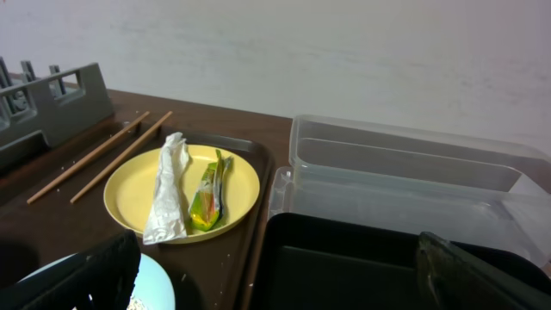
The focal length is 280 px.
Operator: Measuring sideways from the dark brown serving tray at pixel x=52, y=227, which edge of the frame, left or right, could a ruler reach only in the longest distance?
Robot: right
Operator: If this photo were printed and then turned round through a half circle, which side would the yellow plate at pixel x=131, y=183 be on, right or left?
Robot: right
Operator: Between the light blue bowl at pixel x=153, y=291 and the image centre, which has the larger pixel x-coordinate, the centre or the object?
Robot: the centre
